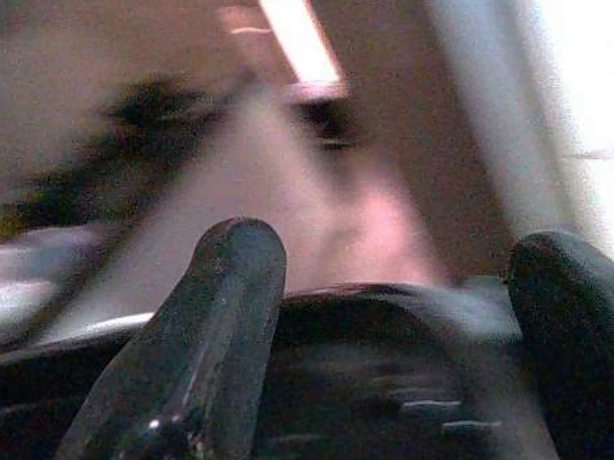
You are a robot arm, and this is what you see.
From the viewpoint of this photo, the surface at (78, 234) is 98.0 centimeters away.
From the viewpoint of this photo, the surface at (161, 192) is 82.9 centimeters away.
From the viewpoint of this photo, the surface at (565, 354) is 7.7 centimeters away.
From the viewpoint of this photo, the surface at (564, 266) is 8.1 centimeters away.
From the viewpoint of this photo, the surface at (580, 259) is 8.0 centimeters away.
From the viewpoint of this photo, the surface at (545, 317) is 8.6 centimeters away.
